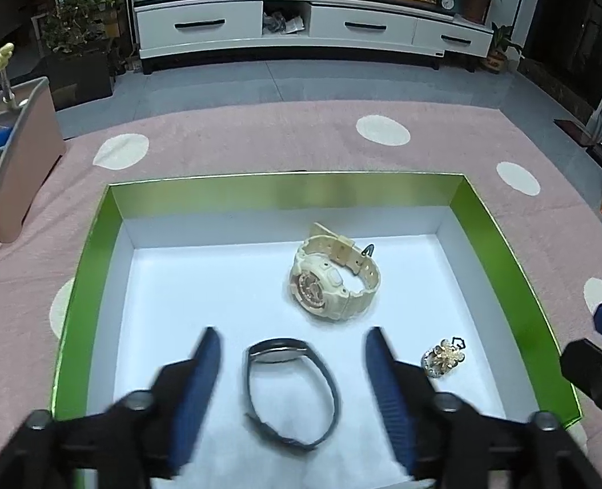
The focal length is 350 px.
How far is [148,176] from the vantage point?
1.101 ft

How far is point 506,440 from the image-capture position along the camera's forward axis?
0.066 metres

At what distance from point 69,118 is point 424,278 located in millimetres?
1569

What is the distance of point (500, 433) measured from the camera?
6.8 cm

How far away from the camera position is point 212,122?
396mm

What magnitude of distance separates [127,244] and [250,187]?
0.109m

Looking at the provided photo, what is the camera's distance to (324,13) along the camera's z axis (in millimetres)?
1456

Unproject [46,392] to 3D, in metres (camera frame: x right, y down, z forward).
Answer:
(-0.180, 0.106, 0.184)

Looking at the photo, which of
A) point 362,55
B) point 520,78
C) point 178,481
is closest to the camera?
point 178,481

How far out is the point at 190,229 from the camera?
0.859 feet

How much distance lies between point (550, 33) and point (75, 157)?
125.46 inches

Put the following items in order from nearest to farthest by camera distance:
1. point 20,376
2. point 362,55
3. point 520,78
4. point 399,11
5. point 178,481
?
point 178,481
point 20,376
point 399,11
point 362,55
point 520,78

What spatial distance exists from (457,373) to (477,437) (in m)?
0.184

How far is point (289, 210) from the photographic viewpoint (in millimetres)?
263

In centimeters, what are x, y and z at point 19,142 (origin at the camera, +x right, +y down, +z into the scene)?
(-28.5, -10.4, 26.0)

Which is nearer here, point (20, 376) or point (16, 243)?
point (20, 376)

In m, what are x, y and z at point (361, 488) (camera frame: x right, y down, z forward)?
(0.038, 0.146, 0.172)

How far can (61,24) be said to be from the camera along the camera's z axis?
3.737ft

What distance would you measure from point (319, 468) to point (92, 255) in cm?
19.0

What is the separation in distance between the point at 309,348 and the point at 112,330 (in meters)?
0.132

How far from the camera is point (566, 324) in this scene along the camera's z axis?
257 millimetres

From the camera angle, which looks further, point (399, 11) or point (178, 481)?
point (399, 11)

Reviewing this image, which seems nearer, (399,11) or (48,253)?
(48,253)
